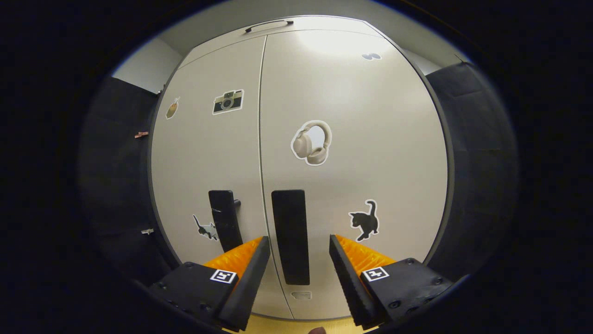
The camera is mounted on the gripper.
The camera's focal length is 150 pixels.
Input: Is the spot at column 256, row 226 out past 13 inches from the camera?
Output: nope
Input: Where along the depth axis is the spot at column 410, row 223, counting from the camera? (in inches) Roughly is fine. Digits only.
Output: 6
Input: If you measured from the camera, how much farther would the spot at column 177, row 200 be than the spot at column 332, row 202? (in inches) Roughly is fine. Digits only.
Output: 1
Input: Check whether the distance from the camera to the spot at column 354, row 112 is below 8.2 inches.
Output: yep
